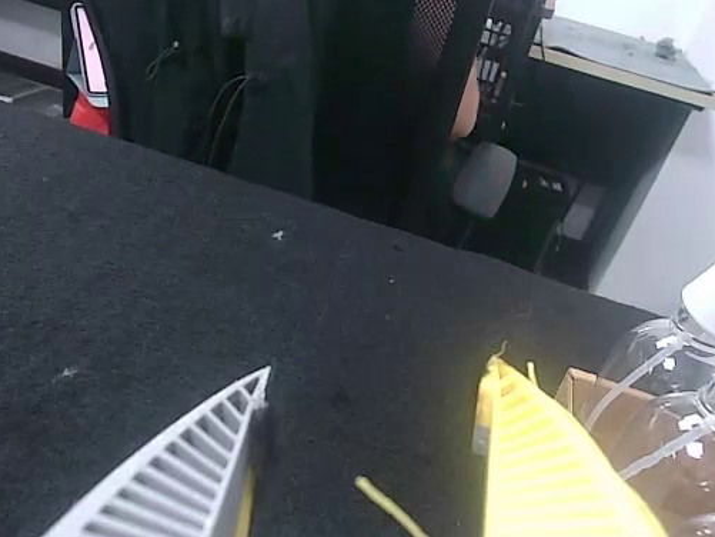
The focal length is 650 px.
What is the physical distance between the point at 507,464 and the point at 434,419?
211 millimetres

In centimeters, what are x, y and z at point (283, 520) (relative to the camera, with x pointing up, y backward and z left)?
(-9.4, -24.4, 2.8)

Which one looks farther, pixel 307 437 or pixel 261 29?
pixel 261 29

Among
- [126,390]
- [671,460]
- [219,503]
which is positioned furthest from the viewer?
[126,390]

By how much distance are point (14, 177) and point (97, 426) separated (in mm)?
211

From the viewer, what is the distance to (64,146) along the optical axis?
1.464 feet

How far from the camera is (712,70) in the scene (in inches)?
60.98

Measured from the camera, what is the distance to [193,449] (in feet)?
0.327

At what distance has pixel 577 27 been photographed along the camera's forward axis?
1.701 meters

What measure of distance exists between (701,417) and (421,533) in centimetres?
11.2

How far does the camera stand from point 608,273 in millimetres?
1752

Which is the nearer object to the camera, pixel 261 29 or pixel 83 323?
pixel 83 323

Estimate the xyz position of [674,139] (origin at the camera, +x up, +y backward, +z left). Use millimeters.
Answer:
(298, -1520, -731)

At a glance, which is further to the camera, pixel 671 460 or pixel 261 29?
pixel 261 29

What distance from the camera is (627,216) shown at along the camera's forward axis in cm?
160.8

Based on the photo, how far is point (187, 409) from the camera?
0.909ft

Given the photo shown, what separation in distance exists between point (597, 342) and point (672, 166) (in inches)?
55.66

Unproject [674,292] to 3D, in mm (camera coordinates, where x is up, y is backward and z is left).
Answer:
(-60, -1667, -802)

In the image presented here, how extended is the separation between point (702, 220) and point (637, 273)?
20.5 cm

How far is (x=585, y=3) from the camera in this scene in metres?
1.673

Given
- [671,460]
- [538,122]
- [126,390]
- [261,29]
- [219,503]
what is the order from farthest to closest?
[538,122], [261,29], [126,390], [671,460], [219,503]

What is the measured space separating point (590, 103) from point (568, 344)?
50.75 inches

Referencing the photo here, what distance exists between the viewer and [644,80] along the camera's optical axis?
4.692 ft
